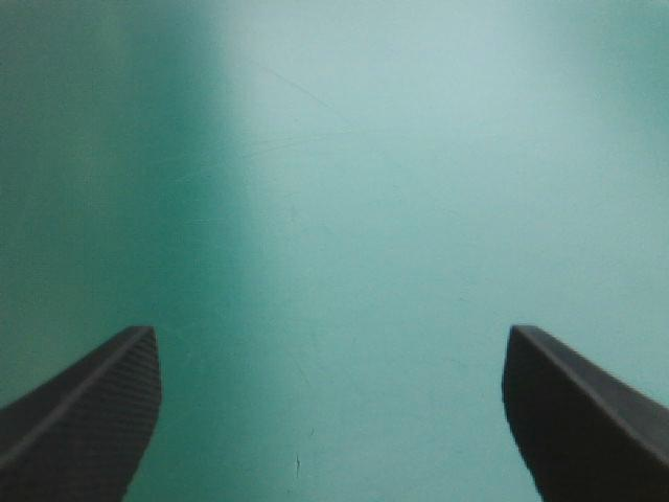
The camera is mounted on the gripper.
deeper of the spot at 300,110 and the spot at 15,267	the spot at 300,110
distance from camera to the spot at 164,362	266 mm
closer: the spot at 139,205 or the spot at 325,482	the spot at 325,482
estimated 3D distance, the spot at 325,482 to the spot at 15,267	219 mm
